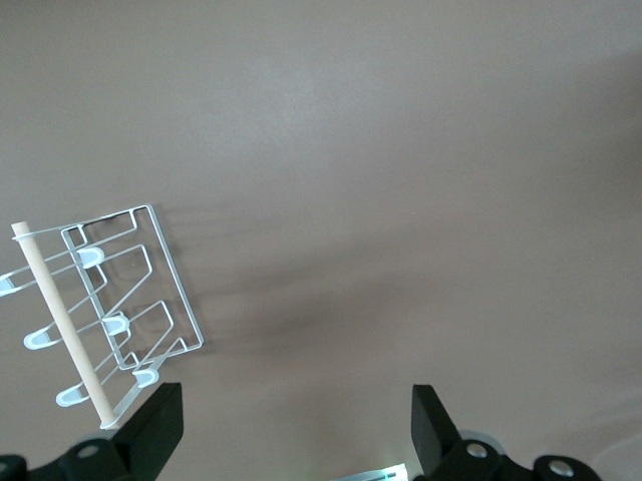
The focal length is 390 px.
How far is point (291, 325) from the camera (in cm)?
59.9
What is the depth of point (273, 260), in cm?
57.9
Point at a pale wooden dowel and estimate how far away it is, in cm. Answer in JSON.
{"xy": [27, 243], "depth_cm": 38.3}
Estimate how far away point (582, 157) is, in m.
0.571
